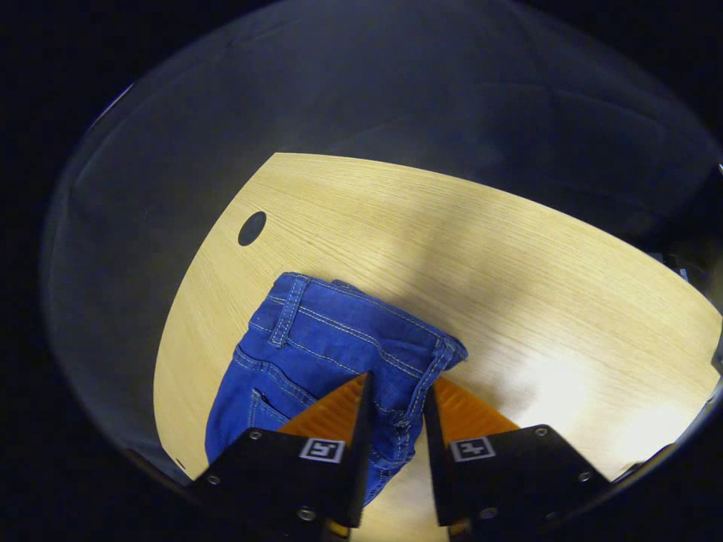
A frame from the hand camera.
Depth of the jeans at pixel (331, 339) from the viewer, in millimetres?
The jeans at pixel (331, 339) is at a depth of 160 millimetres.
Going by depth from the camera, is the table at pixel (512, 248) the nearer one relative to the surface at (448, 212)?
Yes
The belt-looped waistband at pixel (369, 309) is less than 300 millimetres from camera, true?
Yes
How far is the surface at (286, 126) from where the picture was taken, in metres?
The distance between the lens and the surface at (286, 126) is 0.354 metres.
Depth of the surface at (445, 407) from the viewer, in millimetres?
In camera coordinates, the surface at (445, 407) has a depth of 90 millimetres.
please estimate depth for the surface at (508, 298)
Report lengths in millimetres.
From the lens, the surface at (508, 298) is about 139 millimetres away.
